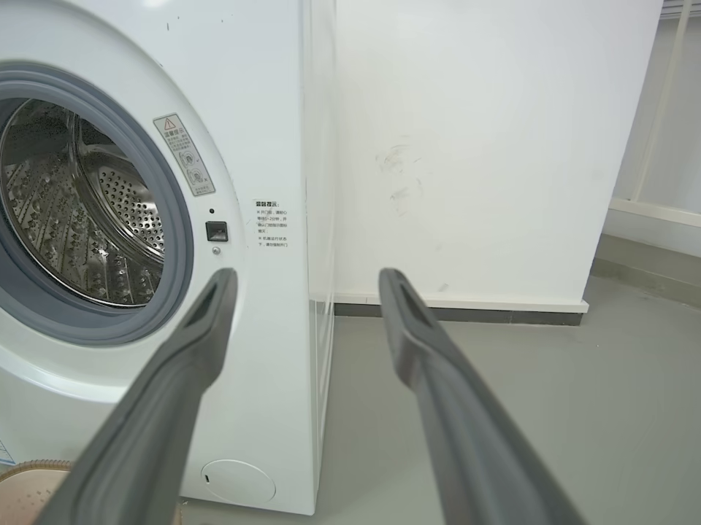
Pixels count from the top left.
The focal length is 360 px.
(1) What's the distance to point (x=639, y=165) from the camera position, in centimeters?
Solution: Roughly 133.5 centimeters
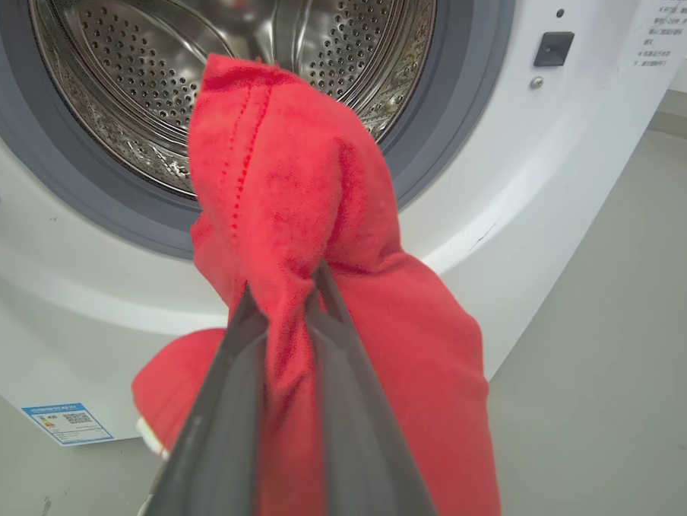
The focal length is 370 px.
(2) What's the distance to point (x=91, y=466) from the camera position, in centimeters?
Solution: Roughly 47.1 centimeters
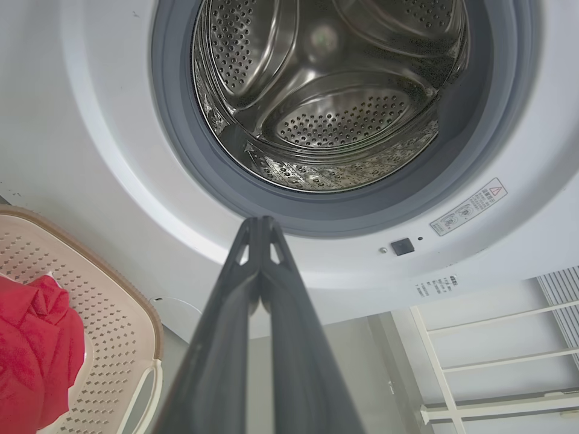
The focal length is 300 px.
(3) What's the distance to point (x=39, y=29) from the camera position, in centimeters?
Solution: Roughly 24.4 centimeters
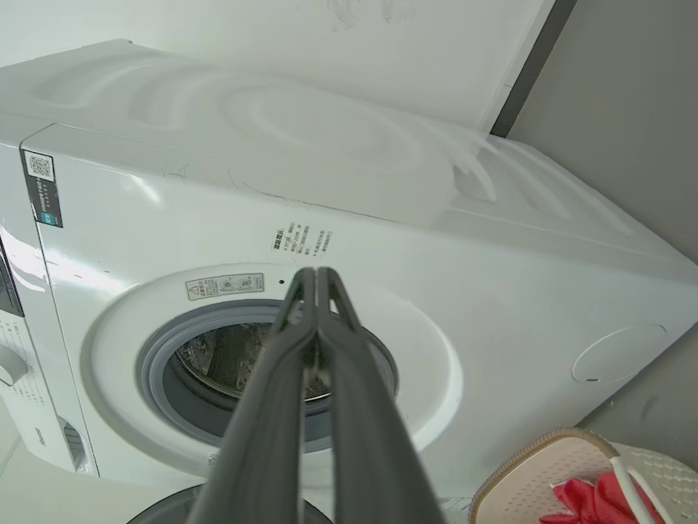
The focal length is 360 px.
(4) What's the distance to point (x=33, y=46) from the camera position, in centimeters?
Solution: Roughly 66.9 centimeters
